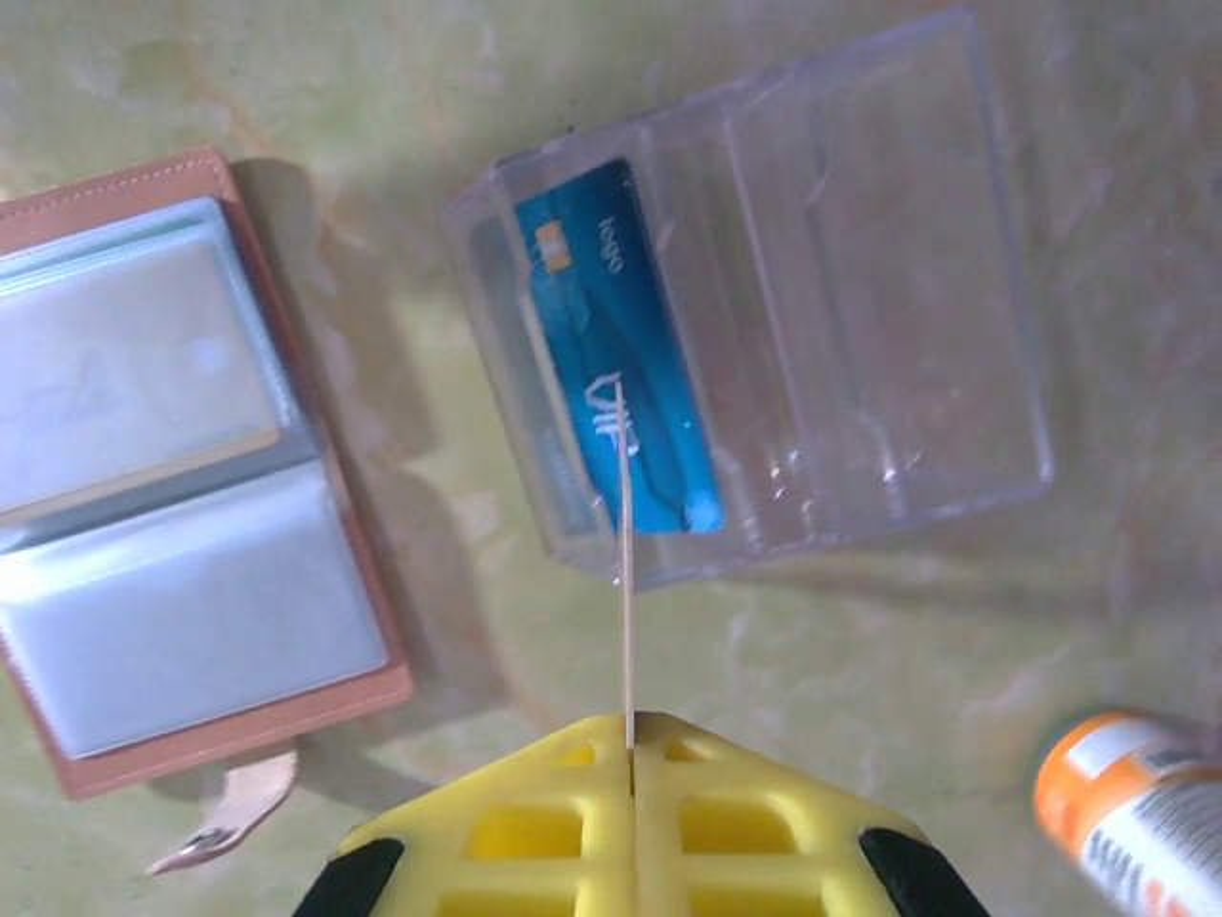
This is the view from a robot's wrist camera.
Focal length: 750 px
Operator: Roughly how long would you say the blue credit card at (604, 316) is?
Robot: about 8.4 centimetres
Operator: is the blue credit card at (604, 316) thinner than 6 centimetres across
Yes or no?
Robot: yes
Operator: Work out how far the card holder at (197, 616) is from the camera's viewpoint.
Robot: about 20.3 centimetres
